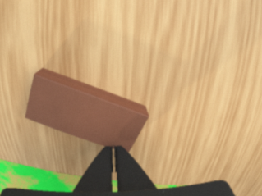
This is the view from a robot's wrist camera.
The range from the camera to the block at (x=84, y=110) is 5.2 inches.
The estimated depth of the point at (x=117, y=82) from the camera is 5.8 inches.
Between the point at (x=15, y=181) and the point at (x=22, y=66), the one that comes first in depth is the point at (x=22, y=66).
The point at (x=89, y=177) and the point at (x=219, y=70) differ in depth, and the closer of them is the point at (x=89, y=177).
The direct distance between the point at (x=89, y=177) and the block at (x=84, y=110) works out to 1.9 inches.
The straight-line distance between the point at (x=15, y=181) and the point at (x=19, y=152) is 2.0 inches.
